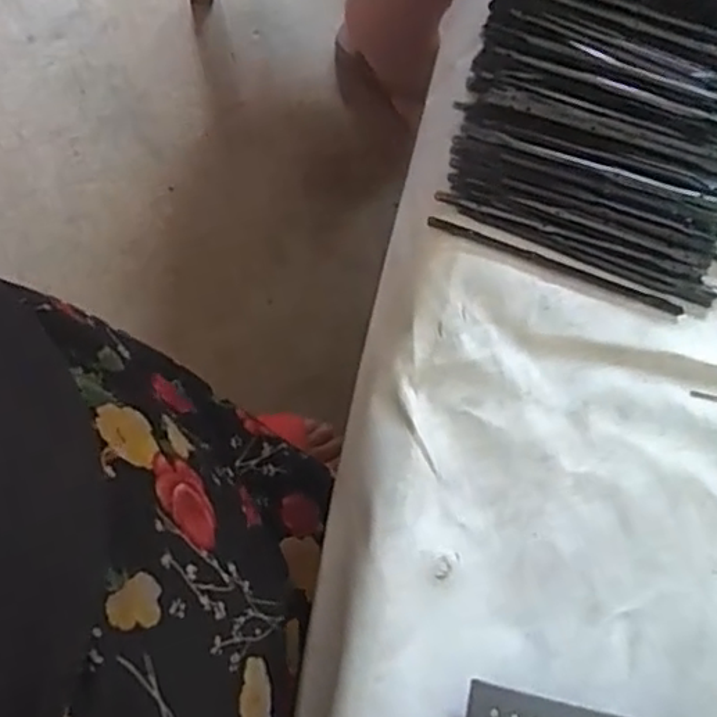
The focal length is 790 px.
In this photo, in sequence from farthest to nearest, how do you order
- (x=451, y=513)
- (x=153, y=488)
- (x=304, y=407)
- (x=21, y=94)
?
(x=21, y=94) > (x=304, y=407) > (x=451, y=513) > (x=153, y=488)

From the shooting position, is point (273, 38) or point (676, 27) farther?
point (273, 38)

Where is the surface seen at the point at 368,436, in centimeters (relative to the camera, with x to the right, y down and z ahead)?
(0.5, 3.8, 39.7)

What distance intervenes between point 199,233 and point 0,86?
0.31m

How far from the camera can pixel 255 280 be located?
2.985ft

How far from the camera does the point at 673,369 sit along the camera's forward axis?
15.72 inches

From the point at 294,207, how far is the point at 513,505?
61.5 centimetres

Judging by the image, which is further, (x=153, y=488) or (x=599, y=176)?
(x=599, y=176)

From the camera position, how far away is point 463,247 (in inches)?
15.75

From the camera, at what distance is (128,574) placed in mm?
314

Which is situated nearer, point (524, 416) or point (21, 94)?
point (524, 416)

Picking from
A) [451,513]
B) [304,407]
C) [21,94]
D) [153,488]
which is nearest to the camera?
[153,488]

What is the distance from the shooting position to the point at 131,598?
311mm

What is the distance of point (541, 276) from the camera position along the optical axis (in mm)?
400

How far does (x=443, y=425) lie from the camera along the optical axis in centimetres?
38.8

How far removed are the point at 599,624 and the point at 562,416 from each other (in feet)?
0.32

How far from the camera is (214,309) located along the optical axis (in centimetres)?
90.3

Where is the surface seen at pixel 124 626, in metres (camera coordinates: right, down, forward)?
(-0.090, 0.102, 0.306)

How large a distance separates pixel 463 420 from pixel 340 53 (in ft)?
2.24

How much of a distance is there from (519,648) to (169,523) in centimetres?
16.7

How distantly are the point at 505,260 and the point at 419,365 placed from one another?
7.0cm

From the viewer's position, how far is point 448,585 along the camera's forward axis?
0.37 meters

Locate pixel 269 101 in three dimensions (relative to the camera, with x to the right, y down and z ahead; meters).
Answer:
(-0.108, -0.313, 0.943)
